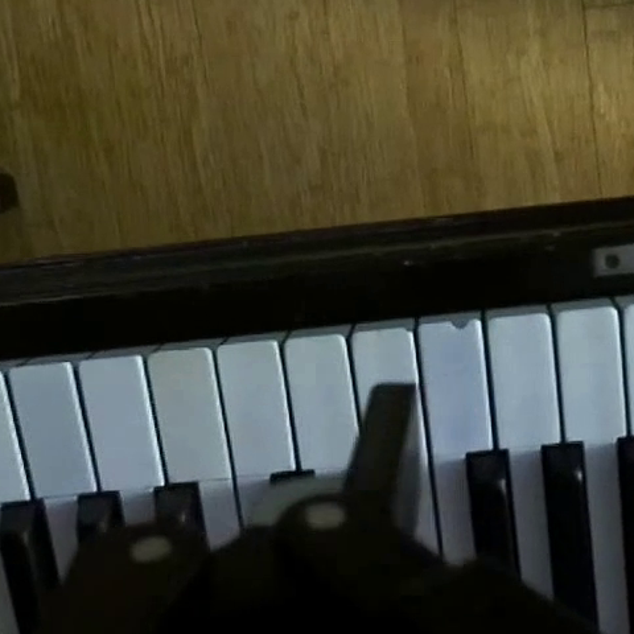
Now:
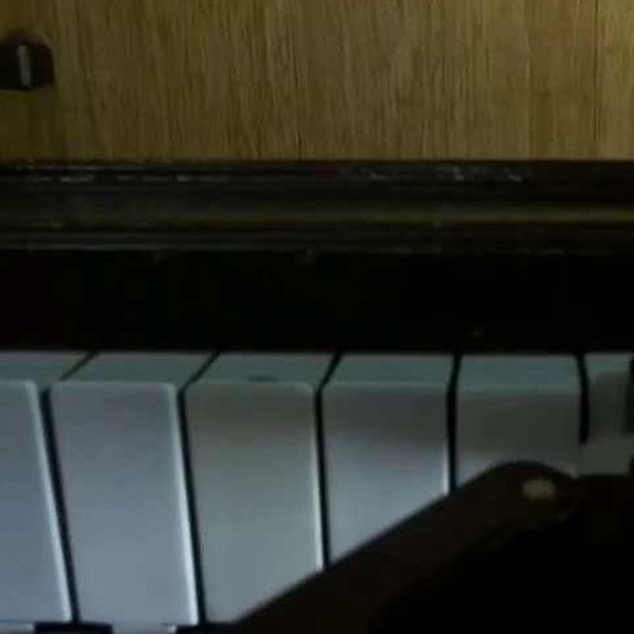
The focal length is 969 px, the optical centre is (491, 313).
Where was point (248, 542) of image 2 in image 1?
[187, 434]
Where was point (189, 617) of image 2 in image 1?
[159, 481]
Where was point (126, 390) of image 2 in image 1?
[115, 362]
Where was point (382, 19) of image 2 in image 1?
[290, 124]
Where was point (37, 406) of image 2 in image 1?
[72, 375]
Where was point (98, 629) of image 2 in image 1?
[111, 494]
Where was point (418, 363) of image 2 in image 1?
[267, 335]
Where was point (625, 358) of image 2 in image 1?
[376, 322]
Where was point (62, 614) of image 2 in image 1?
[92, 489]
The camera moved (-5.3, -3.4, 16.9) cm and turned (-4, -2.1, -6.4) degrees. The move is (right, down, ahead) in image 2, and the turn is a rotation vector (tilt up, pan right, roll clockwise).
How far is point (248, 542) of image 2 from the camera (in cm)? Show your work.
Match in image 1: (187, 434)
Lens distortion: small
Corrected for the turn = (187, 434) rotated by (4, 2.1, 6.4) degrees = (219, 333)
Parallax in y = 333 - 542 = -209 px
Pixels from centre = 333 - 313 = 20 px
Depth = (focal length * move down - pixels from centre * move ahead) / parallax = (969 * (-3.4) - 20 * 16.9) / (-209) = (-3294.6 - 338) / (-209) = -3632.6 / (-209) = 17.4 cm
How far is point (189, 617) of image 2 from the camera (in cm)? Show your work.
Match in image 1: (159, 481)
Lens distortion: small
Corrected for the turn = (159, 481) rotated by (4, 2.1, 6.4) degrees = (188, 375)
Parallax in y = 375 - 617 = -242 px
Pixels from centre = 375 - 313 = 62 px
Depth = (focal length * move down - pixels from centre * move ahead) / parallax = (969 * (-3.4) - 62 * 16.9) / (-242) = (-3294.6 - 1047.8) / (-242) = -4342.4 / (-242) = 17.9 cm
